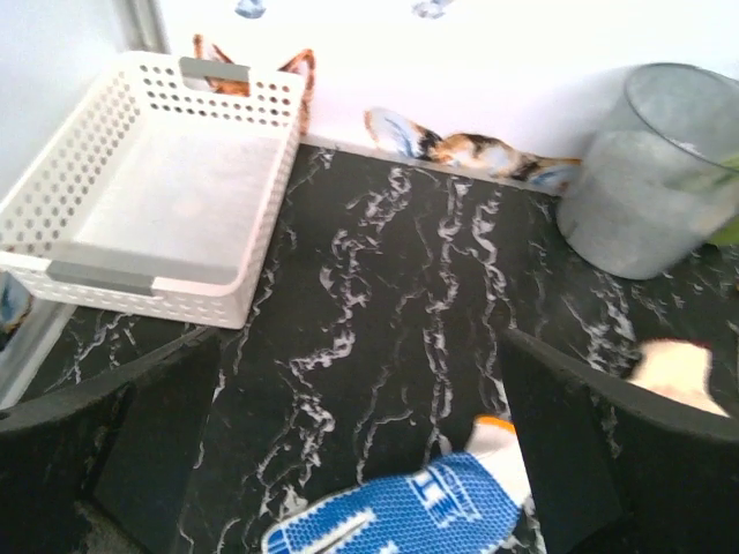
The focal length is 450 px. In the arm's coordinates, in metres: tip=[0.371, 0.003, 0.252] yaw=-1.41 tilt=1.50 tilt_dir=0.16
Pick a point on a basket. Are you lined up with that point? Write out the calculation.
Basket: at (142, 212)
Going straight down, the gripper lands at: (318, 491)
Offset right in the image ~ -0.202 m
Offset up in the image ~ 0.258 m
Image right, in the arm's axes = (cos(yaw), sin(yaw)) = (cos(-1.41), sin(-1.41)) = (0.160, -0.987)
Image up, in the arm's axes = (-sin(yaw), cos(yaw)) = (0.987, 0.160)
Move = offset right * image right + offset up * image up = -0.202 * (0.160, -0.987) + 0.258 * (0.987, 0.160) = (0.222, 0.241) m
Target = tip + move = (0.371, 0.003) + (0.222, 0.241) = (0.593, 0.244) m
Length of the move = sqrt(0.222**2 + 0.241**2) = 0.328 m
Lined up (within 0.02 m)? 0.328 >= 0.02, so no
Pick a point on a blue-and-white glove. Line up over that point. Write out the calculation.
Blue-and-white glove: at (460, 504)
Going straight down, the gripper lands at: (318, 491)
Offset right in the image ~ 0.101 m
Offset up in the image ~ -0.011 m
Image right, in the arm's axes = (cos(yaw), sin(yaw)) = (cos(-1.41), sin(-1.41)) = (0.160, -0.987)
Image up, in the arm's axes = (-sin(yaw), cos(yaw)) = (0.987, 0.160)
Move = offset right * image right + offset up * image up = 0.101 * (0.160, -0.987) + (-0.011) * (0.987, 0.160) = (0.005, -0.101) m
Target = tip + move = (0.371, 0.003) + (0.005, -0.101) = (0.376, -0.098) m
Length of the move = sqrt(0.005**2 + (-0.101)**2) = 0.101 m
Lined up before moving (within 0.02 m)? 0.101 >= 0.02, so no
